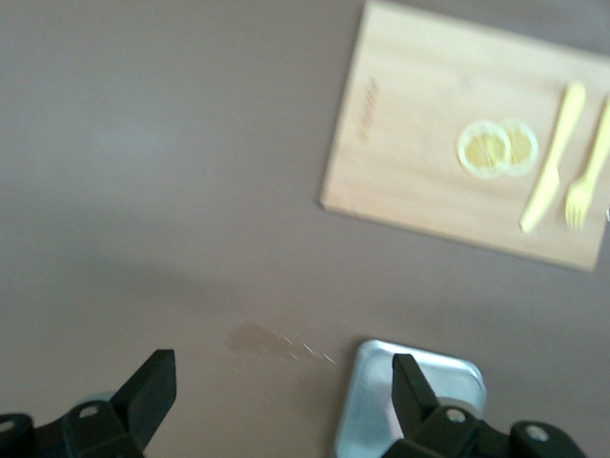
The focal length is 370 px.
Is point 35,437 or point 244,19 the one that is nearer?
point 35,437

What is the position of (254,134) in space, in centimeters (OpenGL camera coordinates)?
(-6.3, 11.6, -43.3)

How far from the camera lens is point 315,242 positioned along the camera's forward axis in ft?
1.439

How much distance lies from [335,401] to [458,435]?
380mm

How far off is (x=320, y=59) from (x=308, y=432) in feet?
1.463

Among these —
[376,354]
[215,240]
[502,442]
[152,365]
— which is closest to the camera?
[502,442]

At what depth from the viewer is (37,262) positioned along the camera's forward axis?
43.8 centimetres

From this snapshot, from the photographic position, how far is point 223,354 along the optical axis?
0.443 meters

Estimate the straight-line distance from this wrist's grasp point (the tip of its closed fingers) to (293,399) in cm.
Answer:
31.4

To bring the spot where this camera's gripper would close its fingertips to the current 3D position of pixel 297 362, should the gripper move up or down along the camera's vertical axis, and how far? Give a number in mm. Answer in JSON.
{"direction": "down", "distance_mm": 93}

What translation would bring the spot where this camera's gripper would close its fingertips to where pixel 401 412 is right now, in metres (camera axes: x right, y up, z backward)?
(0.045, -0.003, 0.030)

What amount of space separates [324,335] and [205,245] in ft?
0.583

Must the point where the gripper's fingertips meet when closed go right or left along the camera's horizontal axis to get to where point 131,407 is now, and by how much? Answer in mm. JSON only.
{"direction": "left", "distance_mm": 45}

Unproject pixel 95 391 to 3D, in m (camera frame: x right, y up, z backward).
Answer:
(-0.257, -0.192, -0.444)

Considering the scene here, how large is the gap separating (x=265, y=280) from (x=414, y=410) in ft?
1.089

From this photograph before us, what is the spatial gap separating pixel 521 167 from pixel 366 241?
203mm

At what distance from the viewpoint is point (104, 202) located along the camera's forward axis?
0.436 m

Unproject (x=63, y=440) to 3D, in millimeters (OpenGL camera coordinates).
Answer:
(-67, -56, -100)

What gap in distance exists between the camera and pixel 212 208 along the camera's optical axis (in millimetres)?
437

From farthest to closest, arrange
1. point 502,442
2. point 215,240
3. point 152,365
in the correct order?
point 215,240
point 152,365
point 502,442

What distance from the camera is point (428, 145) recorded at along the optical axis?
0.429 metres

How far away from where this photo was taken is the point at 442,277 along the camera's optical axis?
0.441 metres

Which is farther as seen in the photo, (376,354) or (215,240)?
(215,240)

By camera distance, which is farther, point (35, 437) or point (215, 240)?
point (215, 240)

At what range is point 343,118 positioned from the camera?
42.8cm

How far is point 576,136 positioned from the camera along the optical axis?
1.412 feet

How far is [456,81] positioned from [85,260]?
48.5 centimetres
